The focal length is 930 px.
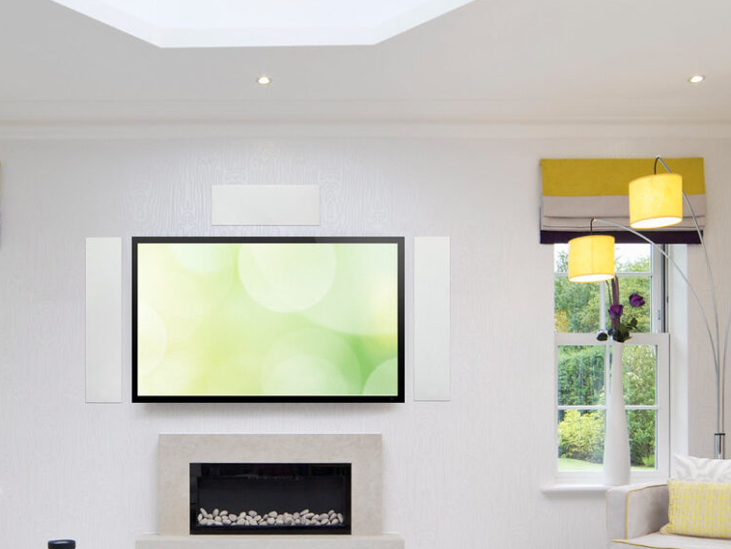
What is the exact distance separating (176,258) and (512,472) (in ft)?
6.77

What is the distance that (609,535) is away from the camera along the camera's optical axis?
4.08 metres

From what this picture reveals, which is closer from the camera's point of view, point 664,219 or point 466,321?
point 664,219

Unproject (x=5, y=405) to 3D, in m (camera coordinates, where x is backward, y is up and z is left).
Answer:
(-4.61, -0.68, 1.86)

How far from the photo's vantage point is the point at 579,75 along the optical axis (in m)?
4.59

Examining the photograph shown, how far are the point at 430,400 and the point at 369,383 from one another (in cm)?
33

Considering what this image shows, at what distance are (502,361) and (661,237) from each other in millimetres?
1087

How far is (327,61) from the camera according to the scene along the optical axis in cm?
423

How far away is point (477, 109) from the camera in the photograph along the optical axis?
4925 millimetres

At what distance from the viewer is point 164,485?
15.0ft

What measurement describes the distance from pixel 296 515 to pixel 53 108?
2.42 m

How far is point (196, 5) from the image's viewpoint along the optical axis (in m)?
4.02

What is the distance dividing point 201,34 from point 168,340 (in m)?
1.56

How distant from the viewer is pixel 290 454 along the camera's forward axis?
465 cm

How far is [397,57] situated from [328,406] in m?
1.75

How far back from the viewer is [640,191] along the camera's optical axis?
3.84 meters

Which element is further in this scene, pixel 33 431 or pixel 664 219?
pixel 33 431

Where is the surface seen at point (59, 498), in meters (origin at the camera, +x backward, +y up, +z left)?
(-4.56, -1.15, 1.57)

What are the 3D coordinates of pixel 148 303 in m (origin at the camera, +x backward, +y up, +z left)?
(-4.74, -0.16, 1.13)

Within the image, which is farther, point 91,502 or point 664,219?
point 91,502

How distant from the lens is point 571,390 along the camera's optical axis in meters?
4.98
